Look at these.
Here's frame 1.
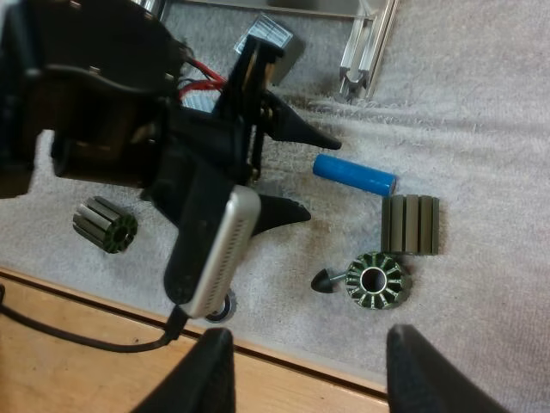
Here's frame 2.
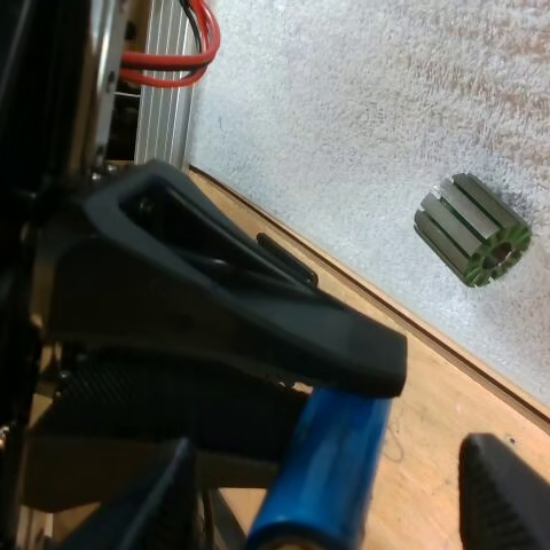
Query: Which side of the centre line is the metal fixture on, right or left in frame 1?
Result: right
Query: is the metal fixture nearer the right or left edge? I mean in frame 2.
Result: right
